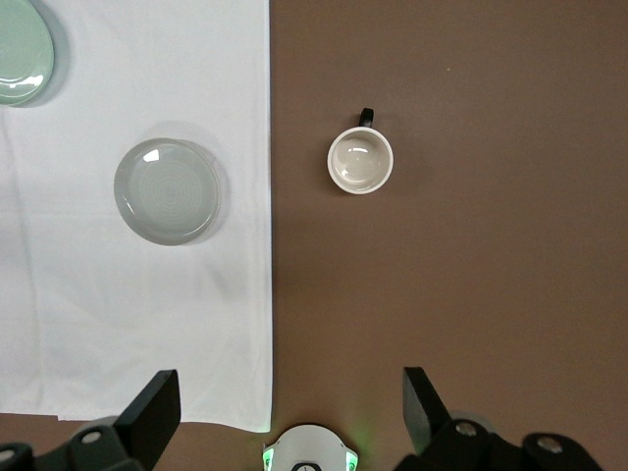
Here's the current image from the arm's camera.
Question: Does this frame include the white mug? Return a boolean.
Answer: True

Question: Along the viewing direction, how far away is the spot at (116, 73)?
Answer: 0.628 metres or so.

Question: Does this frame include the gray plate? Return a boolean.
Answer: True

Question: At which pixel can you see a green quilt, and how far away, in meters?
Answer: I can't spot any green quilt.

